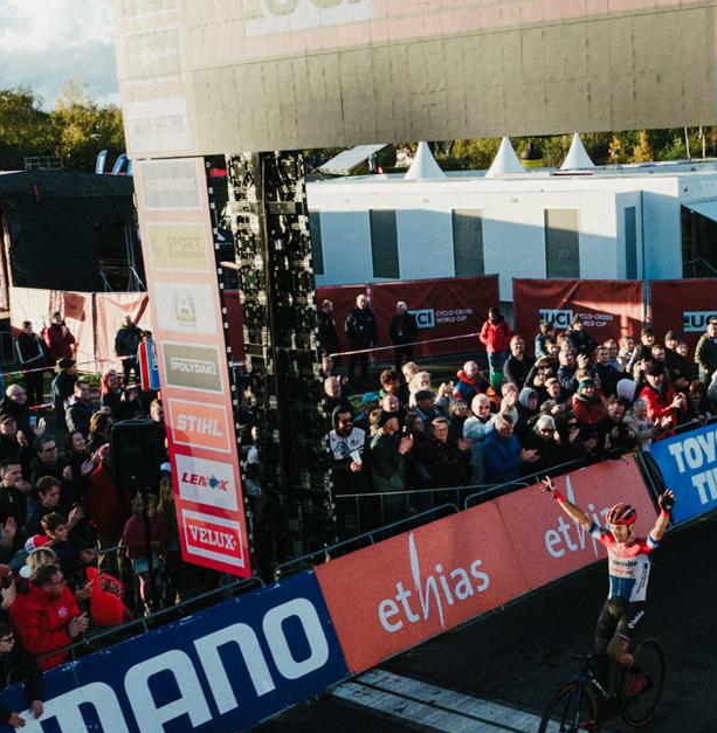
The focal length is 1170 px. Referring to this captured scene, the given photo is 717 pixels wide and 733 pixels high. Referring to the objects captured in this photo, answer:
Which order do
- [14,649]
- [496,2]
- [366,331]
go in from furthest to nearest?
[366,331]
[496,2]
[14,649]

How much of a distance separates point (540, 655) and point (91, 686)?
164 inches

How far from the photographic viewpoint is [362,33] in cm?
1070

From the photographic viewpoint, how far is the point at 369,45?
1066cm

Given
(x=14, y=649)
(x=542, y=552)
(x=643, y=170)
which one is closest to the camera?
(x=14, y=649)

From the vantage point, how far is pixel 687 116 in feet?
30.6

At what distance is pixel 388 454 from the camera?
1294 cm

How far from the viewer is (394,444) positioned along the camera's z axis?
509 inches

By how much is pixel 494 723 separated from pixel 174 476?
161 inches

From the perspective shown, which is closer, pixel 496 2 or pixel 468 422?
pixel 496 2

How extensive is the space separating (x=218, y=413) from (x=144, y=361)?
27.3 feet

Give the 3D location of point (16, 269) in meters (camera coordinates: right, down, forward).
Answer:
(-8.20, -2.33, 28.14)

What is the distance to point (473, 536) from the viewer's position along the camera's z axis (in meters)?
11.8

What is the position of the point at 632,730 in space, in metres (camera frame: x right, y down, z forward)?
(2.17, 2.89, 9.16)

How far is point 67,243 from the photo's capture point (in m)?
29.0

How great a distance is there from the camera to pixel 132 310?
77.3ft

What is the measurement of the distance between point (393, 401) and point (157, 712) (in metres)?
5.55

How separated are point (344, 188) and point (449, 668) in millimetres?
22434

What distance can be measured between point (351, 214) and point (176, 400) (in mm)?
20416

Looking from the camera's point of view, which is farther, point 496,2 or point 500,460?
point 500,460

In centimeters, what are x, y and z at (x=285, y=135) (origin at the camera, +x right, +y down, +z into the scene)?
(-71, -226, 1147)

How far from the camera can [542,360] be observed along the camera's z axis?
17.1m

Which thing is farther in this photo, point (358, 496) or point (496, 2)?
point (358, 496)
